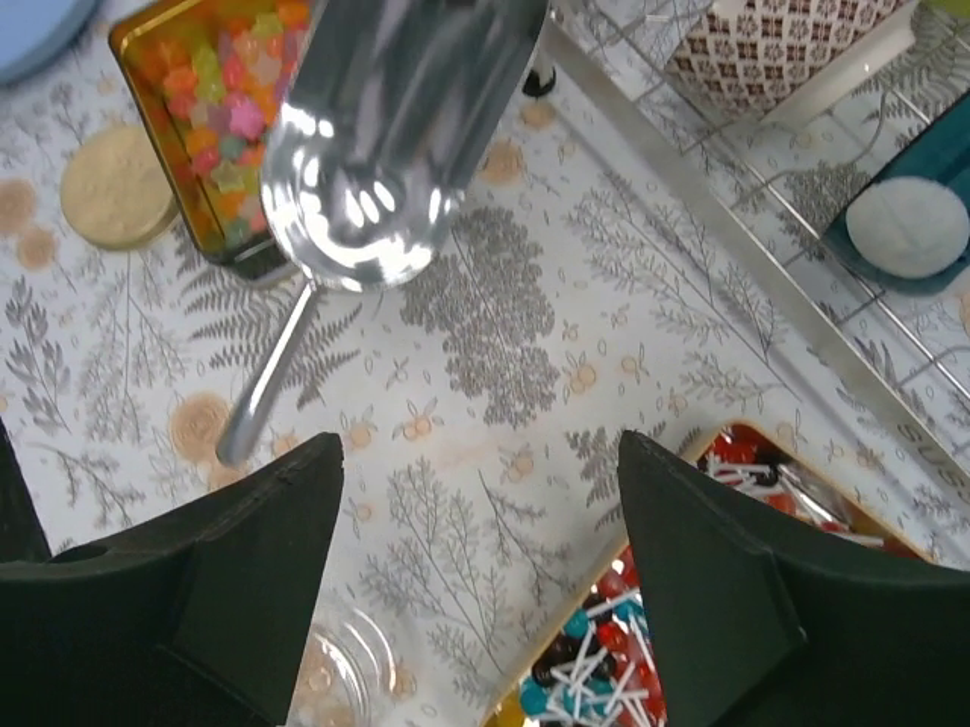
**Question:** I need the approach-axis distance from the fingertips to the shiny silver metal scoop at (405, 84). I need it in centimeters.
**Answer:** approximately 9.4 centimeters

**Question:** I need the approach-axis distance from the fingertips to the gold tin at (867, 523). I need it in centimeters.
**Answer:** approximately 3.6 centimeters

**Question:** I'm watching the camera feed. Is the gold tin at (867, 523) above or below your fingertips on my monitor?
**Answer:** below

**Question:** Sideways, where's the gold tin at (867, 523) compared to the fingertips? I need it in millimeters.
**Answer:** 172 millimeters right

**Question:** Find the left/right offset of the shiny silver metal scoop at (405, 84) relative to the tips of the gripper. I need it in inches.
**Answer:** 0.9 inches left

